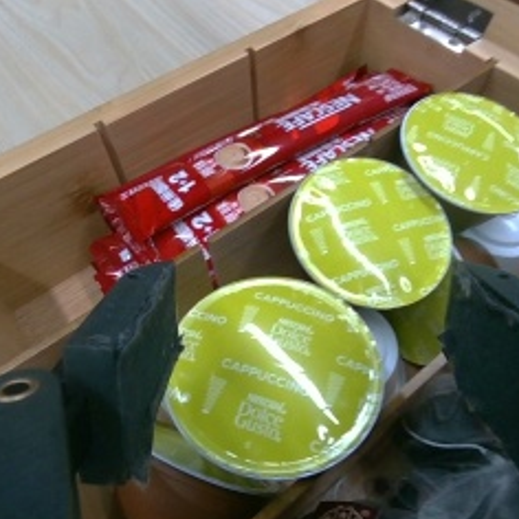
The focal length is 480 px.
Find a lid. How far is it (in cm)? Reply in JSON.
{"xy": [368, 223], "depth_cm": 15.0}
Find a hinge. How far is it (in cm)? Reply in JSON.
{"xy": [454, 23], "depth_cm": 20.5}
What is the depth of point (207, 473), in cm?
12.3
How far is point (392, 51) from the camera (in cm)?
22.6
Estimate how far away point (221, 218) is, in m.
0.181
